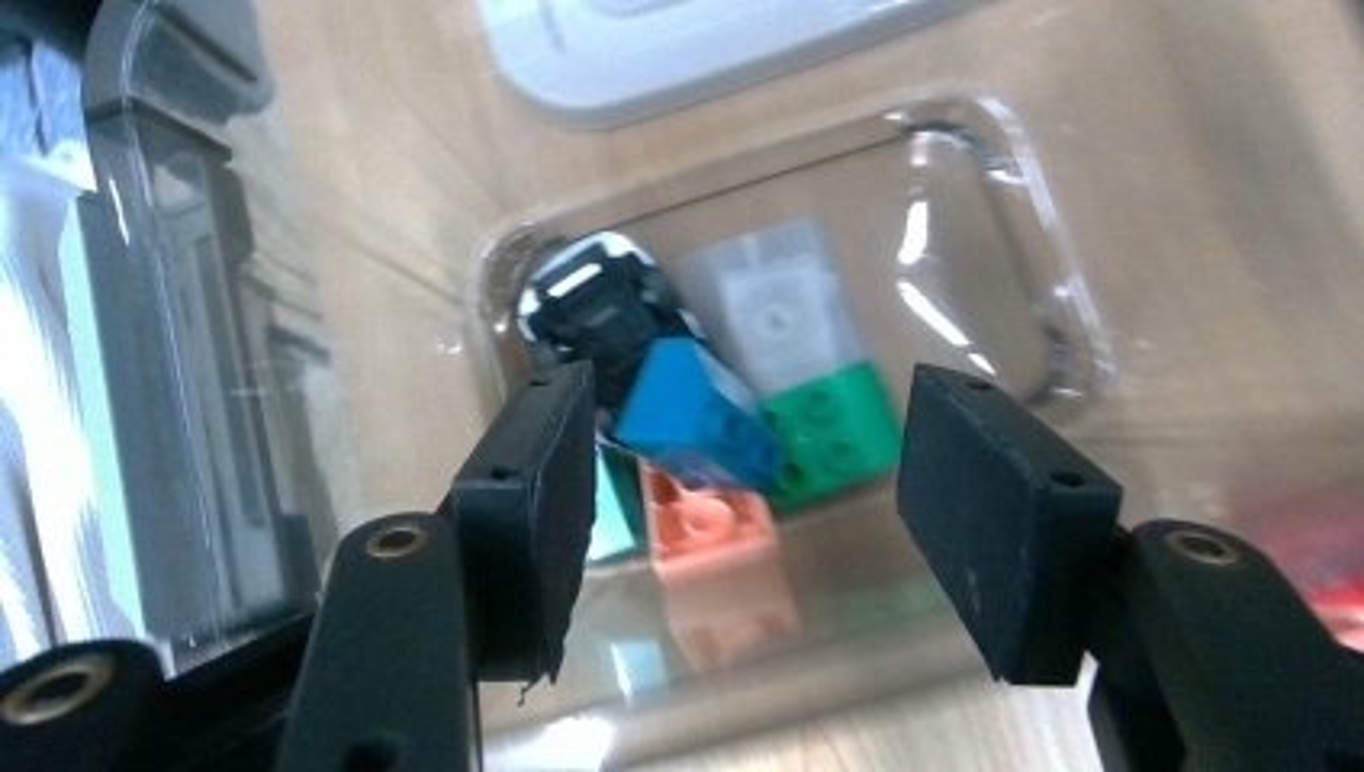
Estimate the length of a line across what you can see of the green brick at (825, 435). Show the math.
True span ~ 3.1 cm
Edge pixels: (806, 385), (845, 483)
Apparent span = sqrt((845 - 806)**2 + (483 - 385)**2) = 105 px
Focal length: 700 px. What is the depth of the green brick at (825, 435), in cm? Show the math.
Distance from the camera = focal length * true span / apparent span = 700 * 3.1 / 105 = 20.7 cm
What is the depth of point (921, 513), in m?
0.100
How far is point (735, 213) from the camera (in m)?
0.241
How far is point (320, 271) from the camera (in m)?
0.254
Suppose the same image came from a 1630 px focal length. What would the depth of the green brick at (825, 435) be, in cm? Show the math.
Distance from the camera = focal length * true span / apparent span = 1630 * 3.1 / 105 = 48.1 cm
